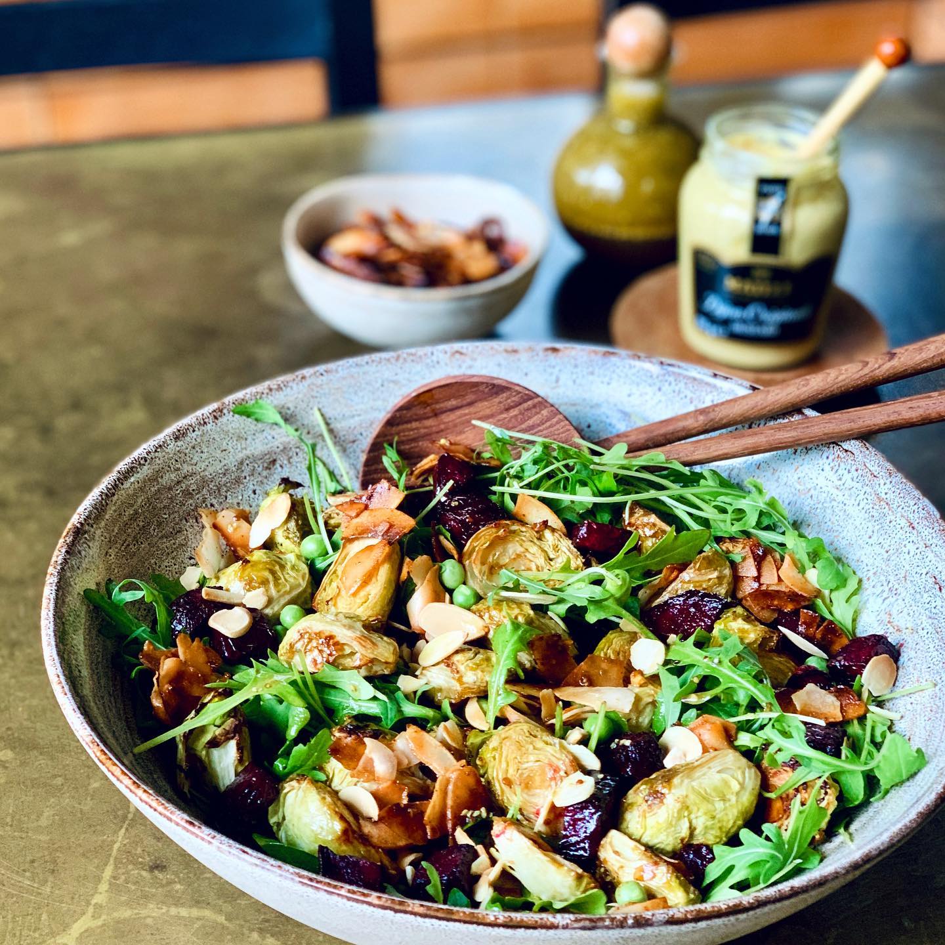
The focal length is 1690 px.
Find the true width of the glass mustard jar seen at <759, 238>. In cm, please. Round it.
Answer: 6 cm
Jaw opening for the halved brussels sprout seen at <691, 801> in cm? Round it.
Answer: 2 cm
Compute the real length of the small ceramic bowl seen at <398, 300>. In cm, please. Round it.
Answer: 10 cm
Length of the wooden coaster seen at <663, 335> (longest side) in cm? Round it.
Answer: 11 cm
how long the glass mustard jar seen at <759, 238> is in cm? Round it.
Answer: 9 cm
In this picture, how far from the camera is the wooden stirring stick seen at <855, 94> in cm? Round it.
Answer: 58 cm
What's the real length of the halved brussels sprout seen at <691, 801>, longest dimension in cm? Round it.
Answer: 4 cm
